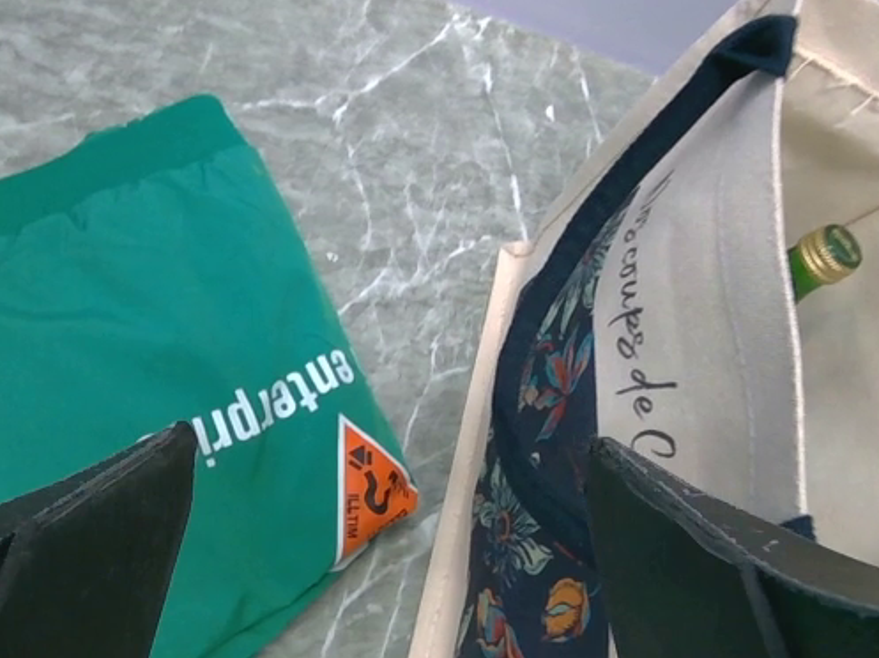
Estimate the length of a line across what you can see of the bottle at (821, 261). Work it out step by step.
Real size: about 2.7 cm
Opposite edges: (807, 234), (832, 282)
Size in pixels = sqrt((832 - 807)^2 + (282 - 234)^2) = 54 px
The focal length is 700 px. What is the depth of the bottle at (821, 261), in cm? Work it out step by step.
Distance = focal length * real size / size in pixels = 700 * 2.7 / 54 = 35.0 cm
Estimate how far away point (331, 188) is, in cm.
46.6
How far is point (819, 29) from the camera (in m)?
0.295
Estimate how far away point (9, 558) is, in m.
0.082
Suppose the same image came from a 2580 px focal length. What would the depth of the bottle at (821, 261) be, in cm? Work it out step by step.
Distance = focal length * real size / size in pixels = 2580 * 2.7 / 54 = 129.0 cm
